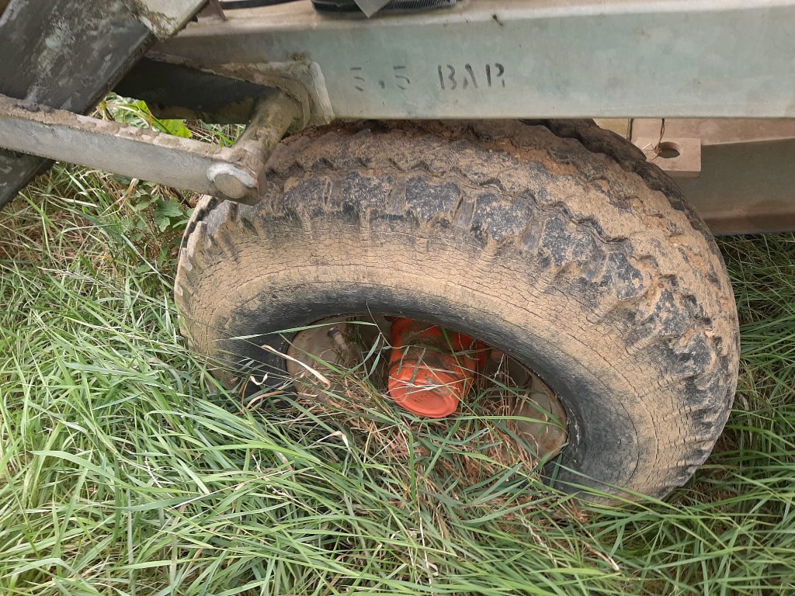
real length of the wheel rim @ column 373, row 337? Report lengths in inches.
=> Roughly 16.3 in.
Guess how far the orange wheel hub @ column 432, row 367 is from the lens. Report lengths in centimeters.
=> Roughly 148.2 cm.
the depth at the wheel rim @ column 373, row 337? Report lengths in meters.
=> Roughly 1.593 m.
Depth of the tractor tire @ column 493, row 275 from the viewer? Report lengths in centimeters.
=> Roughly 121.0 cm.
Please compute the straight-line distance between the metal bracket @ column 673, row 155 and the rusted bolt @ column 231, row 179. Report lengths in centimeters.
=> Roughly 73.1 cm.
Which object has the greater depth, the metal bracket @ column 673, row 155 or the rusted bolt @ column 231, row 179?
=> The metal bracket.
